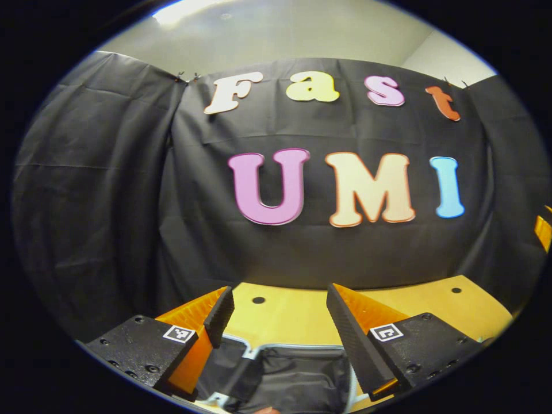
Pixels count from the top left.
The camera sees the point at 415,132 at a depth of 0.501 m.
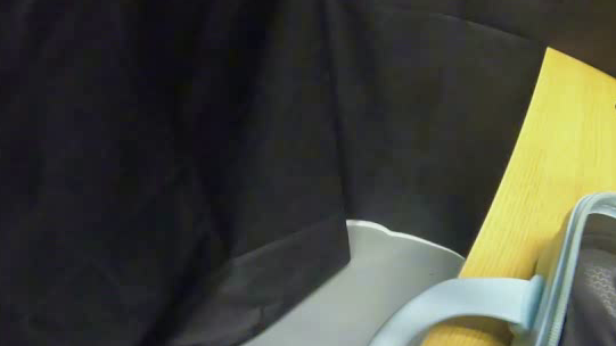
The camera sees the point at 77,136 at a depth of 0.337 m.
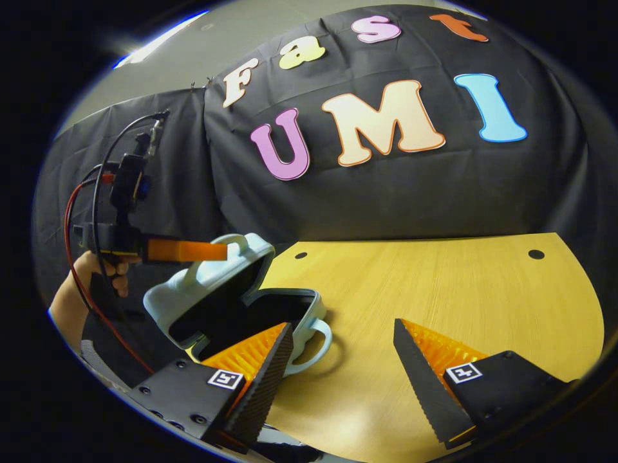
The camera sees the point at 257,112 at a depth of 0.751 m.
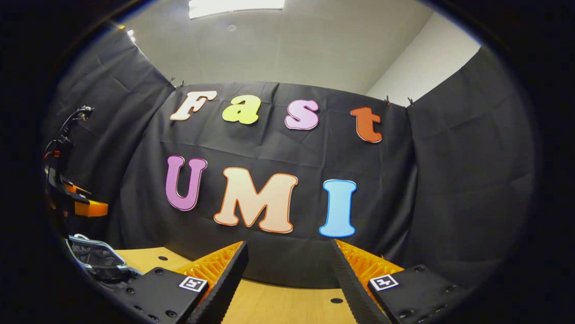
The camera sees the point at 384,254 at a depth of 0.648 m.
